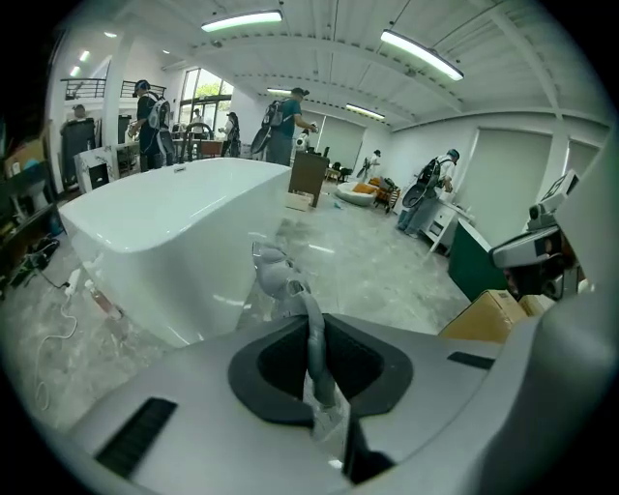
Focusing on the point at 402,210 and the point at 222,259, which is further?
the point at 402,210

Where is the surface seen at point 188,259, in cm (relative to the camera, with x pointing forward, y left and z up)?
(25.2, 25.7, -3.3)

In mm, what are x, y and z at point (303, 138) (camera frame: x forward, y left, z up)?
(4023, 262, 3300)

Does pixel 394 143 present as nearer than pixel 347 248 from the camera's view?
No

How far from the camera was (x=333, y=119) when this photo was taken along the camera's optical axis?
13.856 ft

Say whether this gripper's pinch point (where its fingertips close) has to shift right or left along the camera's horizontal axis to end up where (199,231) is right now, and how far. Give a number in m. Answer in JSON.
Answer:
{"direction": "left", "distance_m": 0.252}

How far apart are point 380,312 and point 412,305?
0.346 metres

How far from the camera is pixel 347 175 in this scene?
522.1 centimetres

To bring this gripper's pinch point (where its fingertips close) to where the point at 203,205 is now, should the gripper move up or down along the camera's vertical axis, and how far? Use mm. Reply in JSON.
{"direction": "up", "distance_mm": 152}

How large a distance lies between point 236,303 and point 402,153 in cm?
546.8

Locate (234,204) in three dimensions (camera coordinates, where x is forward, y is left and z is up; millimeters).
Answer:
(410, 235, 120)

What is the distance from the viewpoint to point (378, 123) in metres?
4.067

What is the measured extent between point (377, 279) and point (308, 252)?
2.087ft

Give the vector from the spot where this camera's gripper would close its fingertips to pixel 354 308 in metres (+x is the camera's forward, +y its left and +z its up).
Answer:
(0.748, -0.262, -0.358)

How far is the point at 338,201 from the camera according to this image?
303.7 centimetres

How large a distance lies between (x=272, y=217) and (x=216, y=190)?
1.959 ft

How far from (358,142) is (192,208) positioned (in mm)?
6009

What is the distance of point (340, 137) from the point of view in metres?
4.598

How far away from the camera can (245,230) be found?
0.556 metres

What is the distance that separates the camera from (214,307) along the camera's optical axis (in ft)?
1.295

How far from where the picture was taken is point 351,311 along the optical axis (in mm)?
836

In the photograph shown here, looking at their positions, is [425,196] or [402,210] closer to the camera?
[425,196]

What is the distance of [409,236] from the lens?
2.352 metres

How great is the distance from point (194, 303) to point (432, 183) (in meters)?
2.799

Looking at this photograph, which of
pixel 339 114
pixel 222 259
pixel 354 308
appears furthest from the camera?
pixel 339 114

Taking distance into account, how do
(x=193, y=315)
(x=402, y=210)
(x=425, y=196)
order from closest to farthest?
(x=193, y=315)
(x=425, y=196)
(x=402, y=210)

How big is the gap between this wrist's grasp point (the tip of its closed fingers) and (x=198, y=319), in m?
0.406
